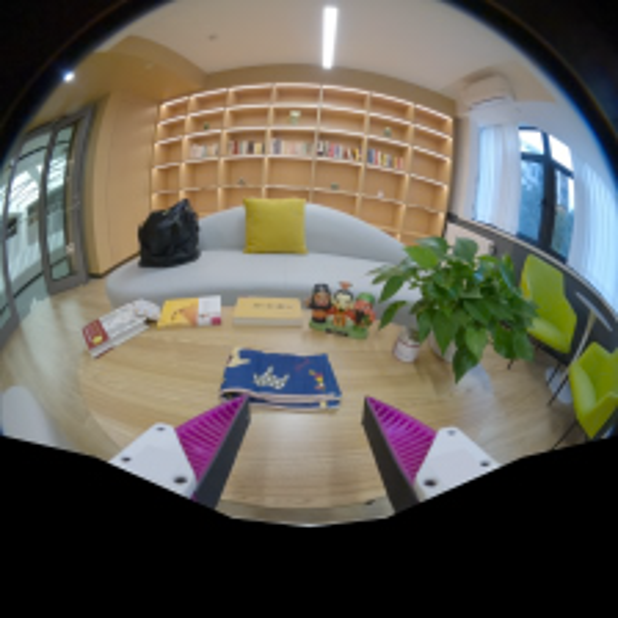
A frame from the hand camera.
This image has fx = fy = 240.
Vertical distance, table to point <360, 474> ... 0.000 m
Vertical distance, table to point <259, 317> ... 0.024 m
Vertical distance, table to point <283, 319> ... 0.019 m
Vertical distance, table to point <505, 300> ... 0.249 m
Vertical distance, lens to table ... 0.388 m
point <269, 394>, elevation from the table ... 0.015 m
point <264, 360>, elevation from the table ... 0.016 m
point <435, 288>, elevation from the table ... 0.221 m
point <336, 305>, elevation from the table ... 0.080 m
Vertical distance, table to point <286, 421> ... 0.000 m
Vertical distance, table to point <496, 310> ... 0.231 m
